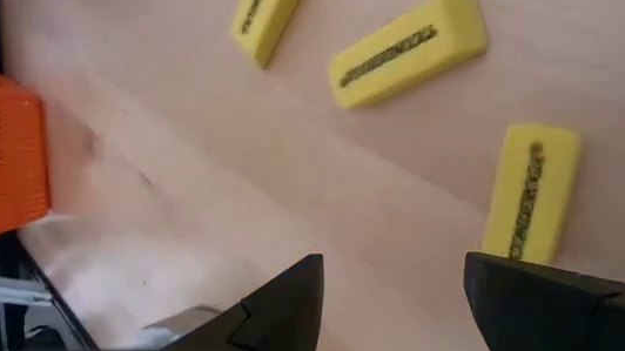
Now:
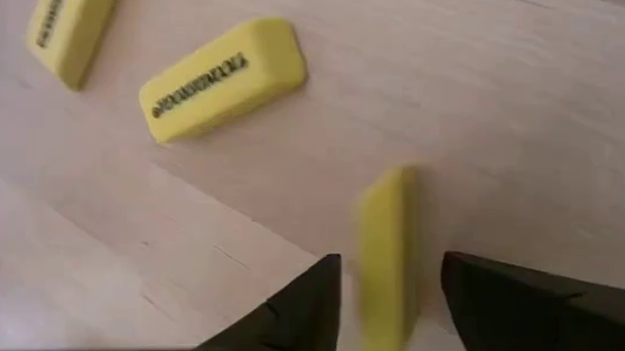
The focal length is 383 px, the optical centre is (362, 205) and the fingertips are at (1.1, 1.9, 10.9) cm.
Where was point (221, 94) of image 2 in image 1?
[408, 62]
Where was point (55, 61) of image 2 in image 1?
[255, 43]
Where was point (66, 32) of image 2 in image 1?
[266, 19]
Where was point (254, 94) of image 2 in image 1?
[441, 60]
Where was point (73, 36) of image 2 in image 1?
[271, 22]
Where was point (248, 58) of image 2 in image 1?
[438, 28]
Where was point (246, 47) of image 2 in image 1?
[436, 18]
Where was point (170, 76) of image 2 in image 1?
[361, 50]
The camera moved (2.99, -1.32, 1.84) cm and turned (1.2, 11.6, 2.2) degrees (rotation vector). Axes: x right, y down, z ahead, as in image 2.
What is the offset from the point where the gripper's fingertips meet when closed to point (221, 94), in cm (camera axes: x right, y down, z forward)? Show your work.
Match in image 1: (408, 62)
Lens distortion: small
Without the rotation = (408, 62) rotated by (-1.2, -11.6, -2.2) degrees = (325, 71)
Parallax in x = 325 - 221 = 104 px
Pixels from centre = 325 - 362 = -37 px
Depth = (focal length * move right - pixels from centre * move ahead) / parallax = (383 * 2.99 - (-37) * 1.84) / 104 = (1145.17 - (-68.08)) / 104 = 1213.25 / 104 = 11.7 cm
Right of the camera = (x - centre x) * depth / focal length = (221 - 362) * 11.7 / 383 = -4.3 cm
Down from the camera = (y - centre y) * depth / focal length = (94 - 205) * 11.7 / 383 = -3.4 cm
From the fingertips = (right, down, depth) - fingertips = (-4.3, -3.4, 11.7) - (1.1, 1.9, 10.9) = (-5.4, -5.3, 0.8) cm
Is that point where the fingertips would close? no
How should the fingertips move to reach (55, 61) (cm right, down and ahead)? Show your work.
Match in image 1: (255, 43)
Lens distortion: small
Without the rotation = (255, 43) rotated by (-1.2, -11.6, -2.2) degrees = (160, 45)
Parallax in x = 160 - 55 = 105 px
Pixels from centre = 160 - 362 = -202 px
Depth = (focal length * move right - pixels from centre * move ahead) / parallax = (383 * 2.99 - (-202) * 1.84) / 105 = (1145.17 - (-371.68)) / 105 = 1516.85 / 105 = 14.4 cm
Right of the camera = (x - centre x) * depth / focal length = (55 - 362) * 14.4 / 383 = -11.5 cm
Down from the camera = (y - centre y) * depth / focal length = (61 - 205) * 14.4 / 383 = -5.4 cm
From the fingertips = (right, down, depth) - fingertips = (-11.5, -5.4, 14.4) - (1.1, 1.9, 10.9) = (-12.6, -7.3, 3.5) cm
Is that point where the fingertips would close? no
